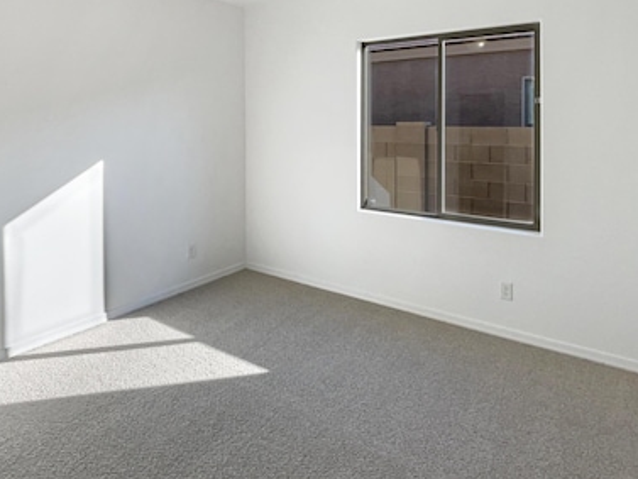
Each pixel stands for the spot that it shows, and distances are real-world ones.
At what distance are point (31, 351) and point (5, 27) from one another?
1.91 meters

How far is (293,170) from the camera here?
5.47m

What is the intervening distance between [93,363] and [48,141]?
1.42 metres

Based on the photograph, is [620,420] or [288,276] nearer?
[620,420]

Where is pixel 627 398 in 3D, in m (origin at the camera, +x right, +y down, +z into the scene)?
(1.57, 0.81, 3.10)

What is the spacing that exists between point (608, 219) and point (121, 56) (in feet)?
11.1

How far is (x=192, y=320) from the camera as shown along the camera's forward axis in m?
4.56

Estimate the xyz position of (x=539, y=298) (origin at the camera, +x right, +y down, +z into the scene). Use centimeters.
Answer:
(139, 38, 390)

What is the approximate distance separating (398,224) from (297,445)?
236 centimetres

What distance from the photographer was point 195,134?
529 centimetres

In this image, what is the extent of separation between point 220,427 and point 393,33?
3.06 metres

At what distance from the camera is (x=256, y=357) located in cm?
381

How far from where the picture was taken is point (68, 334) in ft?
14.2

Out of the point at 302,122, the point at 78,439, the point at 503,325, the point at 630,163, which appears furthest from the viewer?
the point at 302,122

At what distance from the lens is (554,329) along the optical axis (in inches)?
151

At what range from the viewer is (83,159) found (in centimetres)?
437

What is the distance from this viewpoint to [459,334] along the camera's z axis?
417 cm

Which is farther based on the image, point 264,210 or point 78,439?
point 264,210

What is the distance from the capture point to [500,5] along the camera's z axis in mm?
3987

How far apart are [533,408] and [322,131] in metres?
2.96

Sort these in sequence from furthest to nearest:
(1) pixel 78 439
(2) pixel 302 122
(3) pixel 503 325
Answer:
1. (2) pixel 302 122
2. (3) pixel 503 325
3. (1) pixel 78 439

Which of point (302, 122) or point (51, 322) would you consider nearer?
point (51, 322)

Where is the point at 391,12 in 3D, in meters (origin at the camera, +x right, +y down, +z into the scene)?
(0.53, -1.61, 4.62)
